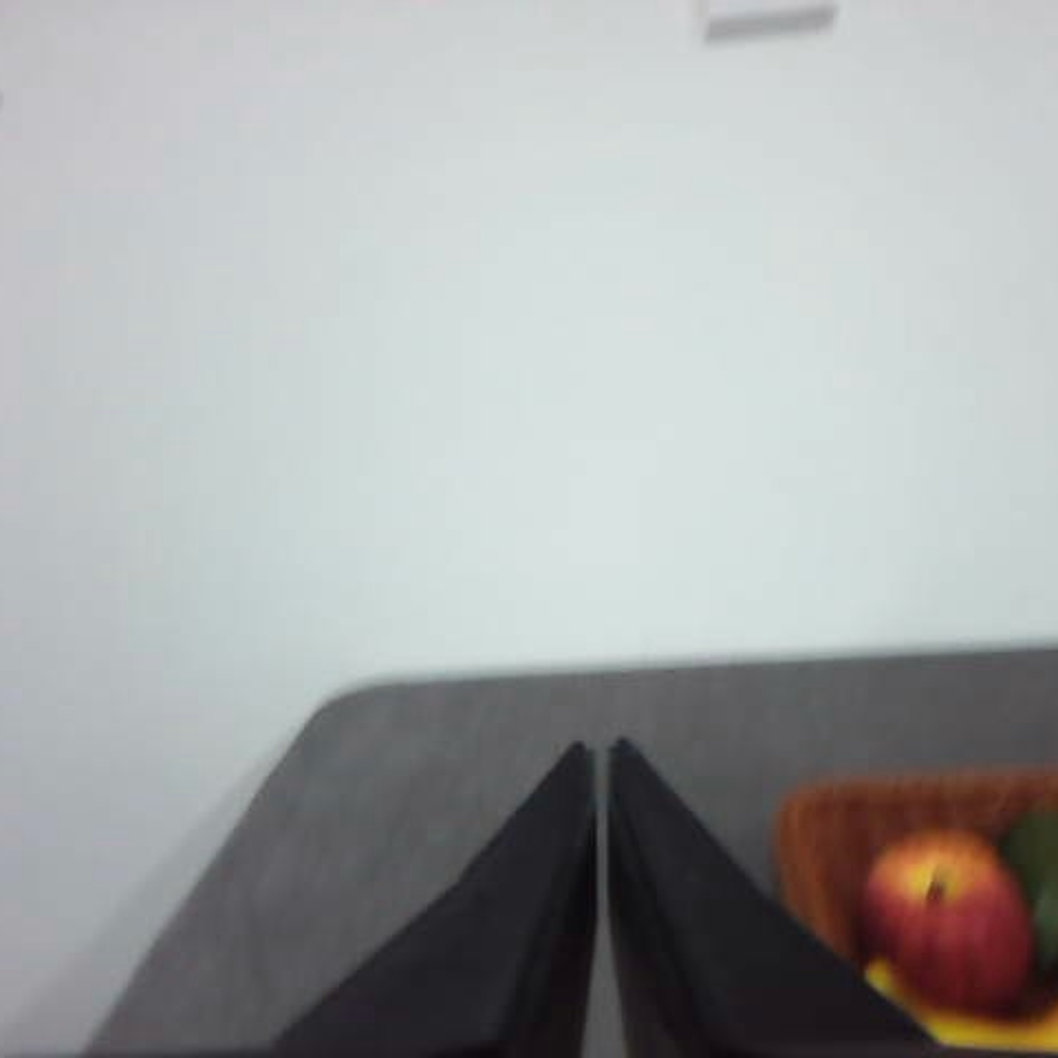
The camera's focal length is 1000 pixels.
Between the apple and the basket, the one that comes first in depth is the apple.
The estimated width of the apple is 2.5 inches.
